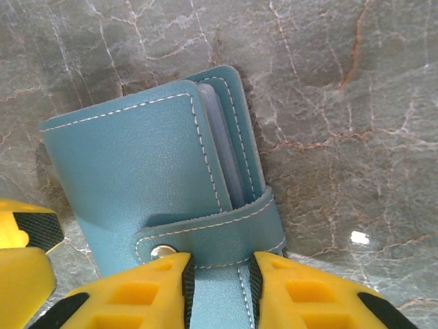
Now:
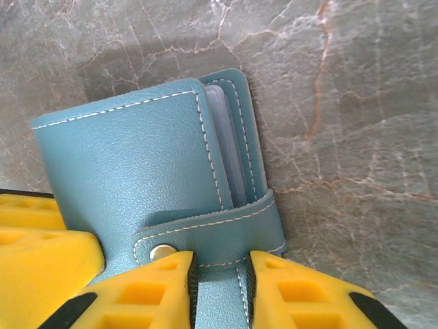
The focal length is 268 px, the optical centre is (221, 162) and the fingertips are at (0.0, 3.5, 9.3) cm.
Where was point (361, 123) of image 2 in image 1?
[402, 68]
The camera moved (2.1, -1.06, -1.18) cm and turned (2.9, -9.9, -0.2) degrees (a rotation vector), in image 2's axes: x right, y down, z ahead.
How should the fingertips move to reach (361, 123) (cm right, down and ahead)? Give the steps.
Match in image 1: (402, 68)
Lens distortion: small
With the camera's turn undone = (402, 68) rotated by (-2.9, 9.9, 0.2) degrees = (475, 71)
Disparity in x = 475 − 361 = 114 px
Pixels from centre = 475 − 221 = 254 px
Depth = (focal length × move right − pixels from centre × move ahead) / disparity = (268 × 2.1 − 254 × (-1.18)) / 114 = (562.8 − (-299.72)) / 114 = 862.52 / 114 = 7.6 cm
Right of the camera = (x − centre x) × depth / focal length = (361 − 221) × 7.6 / 268 = 4.0 cm
Down from the camera = (y − centre y) × depth / focal length = (123 − 162) × 7.6 / 268 = -1.1 cm
Offset = (right, down, depth) − fingertips = (4.0, -1.1, 7.6) − (0.0, 3.5, 9.3) = (4.0, -4.6, -1.7) cm
Between the fingers? no
